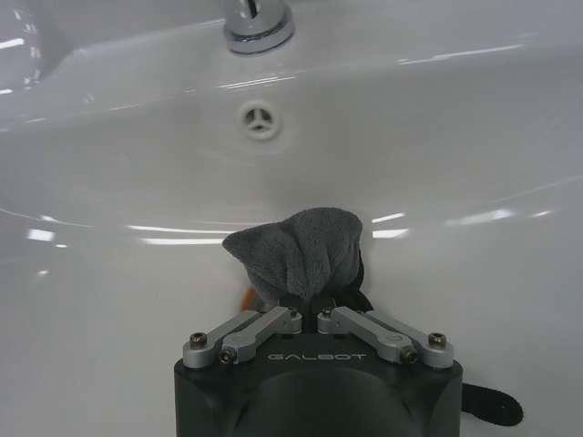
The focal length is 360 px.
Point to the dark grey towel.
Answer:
(301, 248)

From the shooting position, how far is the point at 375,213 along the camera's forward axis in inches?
10.06

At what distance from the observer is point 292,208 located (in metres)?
0.267

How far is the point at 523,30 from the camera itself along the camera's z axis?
196 millimetres

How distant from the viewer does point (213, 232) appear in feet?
0.920

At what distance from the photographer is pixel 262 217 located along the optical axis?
27.3 centimetres

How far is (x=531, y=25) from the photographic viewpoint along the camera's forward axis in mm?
197

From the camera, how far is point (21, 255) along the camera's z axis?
303mm
